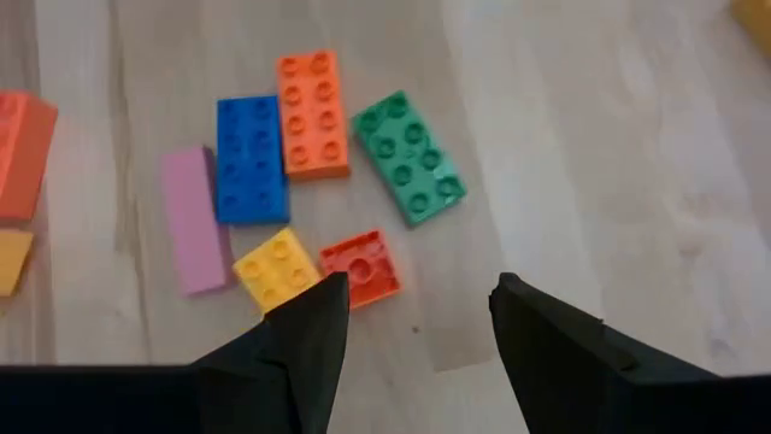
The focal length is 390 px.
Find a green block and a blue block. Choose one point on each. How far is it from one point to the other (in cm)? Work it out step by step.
Green block: pixel (416, 168), depth ≈ 19.4 cm
Blue block: pixel (253, 188), depth ≈ 19.2 cm
Difference across the image ≈ 8.1 cm
Depth difference = 19.4 - 19.2 = 0.2 cm
Distance = √(difference across the image² + depth difference²) = √(8.1² + 0.2²) = 8.1 cm
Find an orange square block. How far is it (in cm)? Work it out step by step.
Position in the image: (359, 257)
Opposite edges: (348, 240), (371, 301)
Size in pixels = √((371 - 348)² + (301 - 240)²) = 65 px
Physical size ≈ 3.1 cm
Distance from the camera = focal length · physical size / size in pixels = 390 · 3.1 / 65 = 18.6 cm
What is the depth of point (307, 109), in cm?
19.9
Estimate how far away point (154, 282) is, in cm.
20.4
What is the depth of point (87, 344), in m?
0.199
